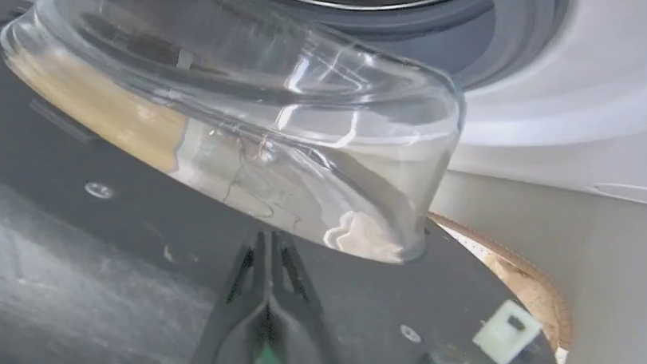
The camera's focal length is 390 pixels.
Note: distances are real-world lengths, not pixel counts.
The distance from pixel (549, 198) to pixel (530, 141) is 27 cm.
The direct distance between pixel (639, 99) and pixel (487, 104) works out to 10 cm.
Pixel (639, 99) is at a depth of 25 cm.
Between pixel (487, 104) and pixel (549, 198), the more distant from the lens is pixel (549, 198).
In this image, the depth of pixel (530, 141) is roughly 37 cm.
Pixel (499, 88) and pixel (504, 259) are 24 cm apart.
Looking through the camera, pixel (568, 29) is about 21 cm away.
